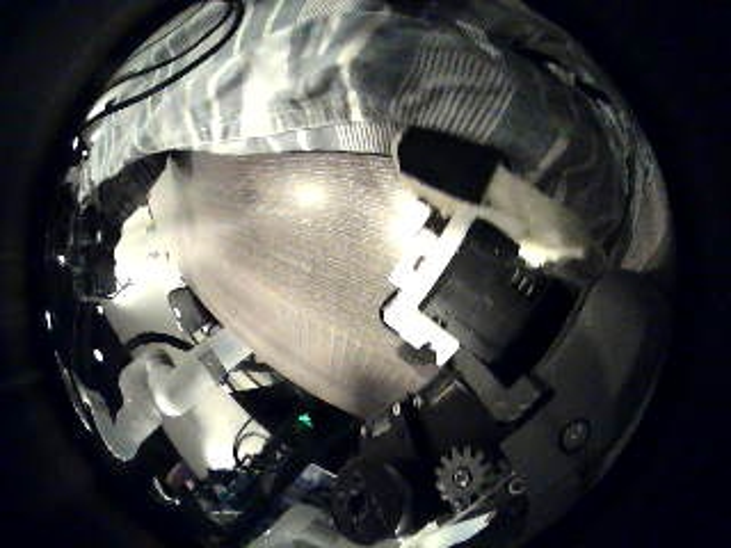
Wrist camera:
Estimate the distance between the camera and point <343, 160>. Use centimeters. Return JSON.
Answer:
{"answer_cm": 7}
What depth would a depth sensor at the camera report for point <311, 263>? Use centimeters. Return JSON.
Answer:
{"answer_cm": 10}
How far away does point <298, 218> sit from the point where this was shot? Use centimeters. Return JSON.
Answer:
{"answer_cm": 10}
If you stretched a string from point <380, 297> straight to point <325, 247>, how long would it be? Use centimeters. Return JSON.
Answer:
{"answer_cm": 4}
how far apart point <298, 218> and point <355, 377>
Use centimeters. Return JSON.
Answer:
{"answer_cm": 13}
Point <213, 309> — depth? Use centimeters. Return JSON.
Answer:
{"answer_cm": 26}
closer to camera: point <380, 297> or point <355, 377>? Return JSON.
Answer:
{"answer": "point <380, 297>"}
